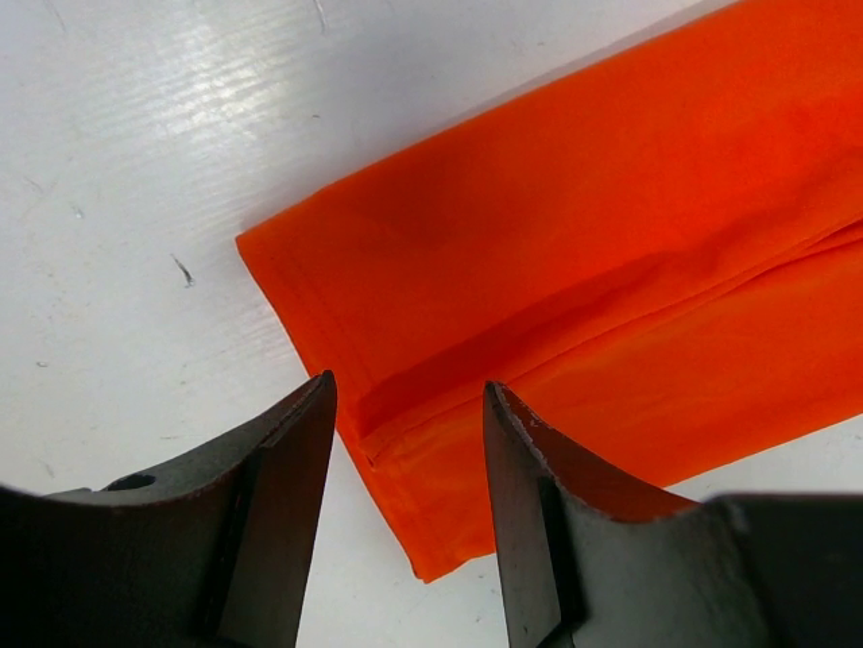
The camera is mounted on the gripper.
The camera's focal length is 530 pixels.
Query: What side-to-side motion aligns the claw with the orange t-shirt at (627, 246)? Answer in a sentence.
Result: The lateral shift required before the jaws line up with the orange t-shirt is 3.5 inches right.
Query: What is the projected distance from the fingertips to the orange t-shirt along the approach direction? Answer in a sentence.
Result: The forward offset of the orange t-shirt from the gripper's fingertips along the approach axis is 3.4 inches.
